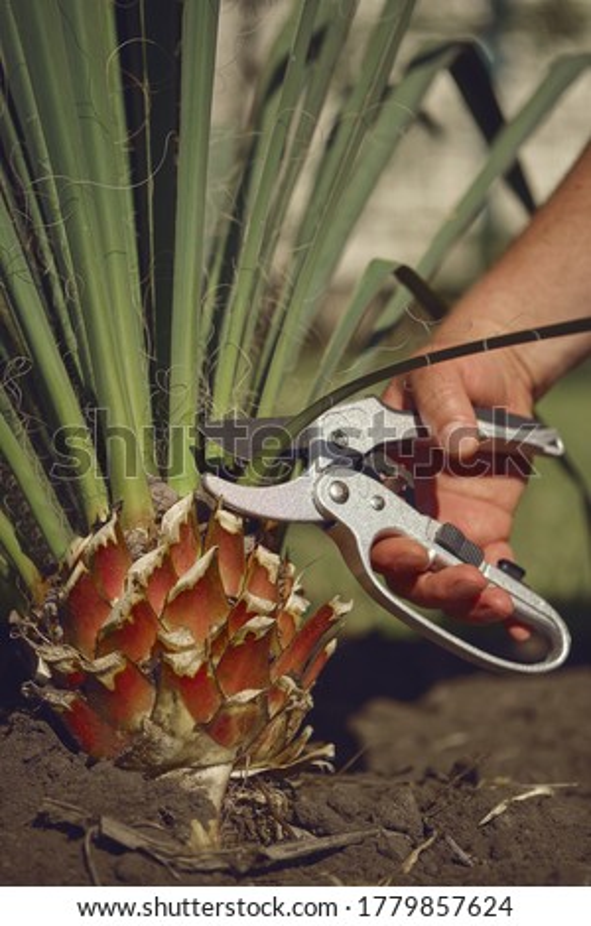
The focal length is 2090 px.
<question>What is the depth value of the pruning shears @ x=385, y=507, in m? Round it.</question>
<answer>About 1.01 m from the camera.</answer>
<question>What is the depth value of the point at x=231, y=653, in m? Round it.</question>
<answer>About 0.93 m from the camera.</answer>
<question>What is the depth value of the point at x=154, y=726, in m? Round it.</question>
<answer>About 0.93 m from the camera.</answer>
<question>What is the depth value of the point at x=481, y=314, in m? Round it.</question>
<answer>About 1.12 m from the camera.</answer>
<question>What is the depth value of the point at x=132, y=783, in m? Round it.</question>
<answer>About 0.94 m from the camera.</answer>
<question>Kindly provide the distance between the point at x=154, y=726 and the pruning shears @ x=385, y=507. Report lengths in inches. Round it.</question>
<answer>approx 6 in</answer>
